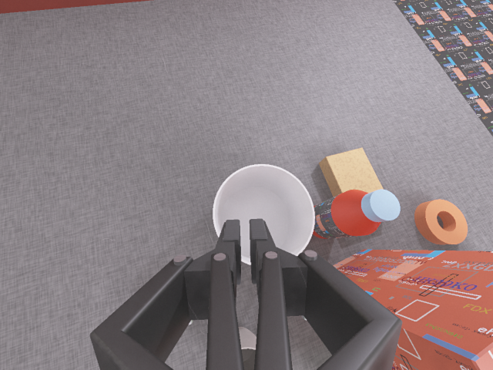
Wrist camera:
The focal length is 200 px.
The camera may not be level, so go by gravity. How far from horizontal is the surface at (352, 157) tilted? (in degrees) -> 0 degrees
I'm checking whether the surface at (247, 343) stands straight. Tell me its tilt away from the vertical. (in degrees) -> 1 degree
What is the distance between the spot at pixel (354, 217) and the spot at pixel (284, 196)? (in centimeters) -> 10.3 centimetres
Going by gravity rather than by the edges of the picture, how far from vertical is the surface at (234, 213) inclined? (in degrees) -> 90 degrees
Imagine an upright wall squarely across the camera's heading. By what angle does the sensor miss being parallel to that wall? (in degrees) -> 72 degrees
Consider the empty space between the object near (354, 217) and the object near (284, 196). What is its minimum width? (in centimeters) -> 2.2 centimetres
